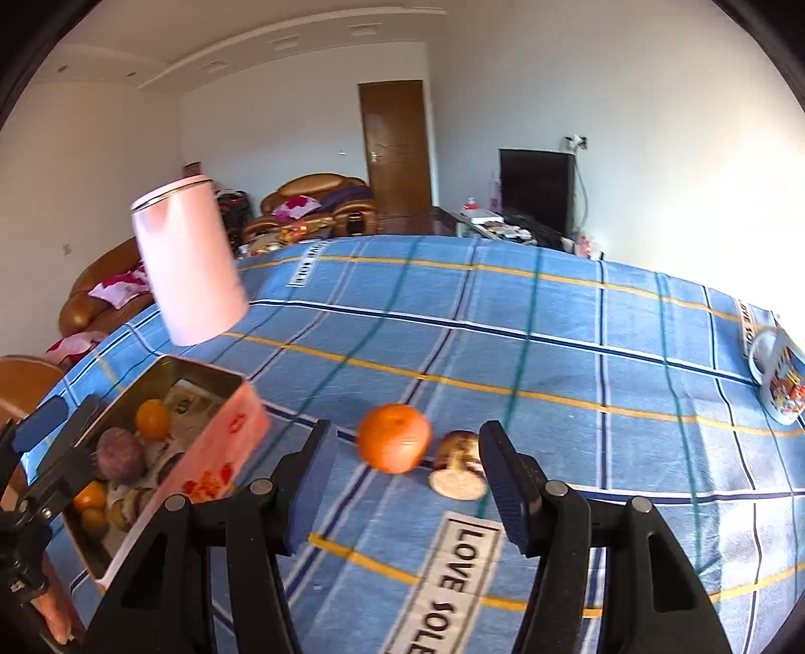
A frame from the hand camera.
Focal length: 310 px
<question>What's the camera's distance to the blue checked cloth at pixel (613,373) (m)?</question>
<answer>0.238 meters.</answer>
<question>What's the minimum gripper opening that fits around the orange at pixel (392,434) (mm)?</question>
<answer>44 millimeters.</answer>
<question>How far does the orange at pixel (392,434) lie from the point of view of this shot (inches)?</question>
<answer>7.1 inches.</answer>
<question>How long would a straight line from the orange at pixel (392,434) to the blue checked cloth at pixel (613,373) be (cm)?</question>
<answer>20.9 centimeters.</answer>
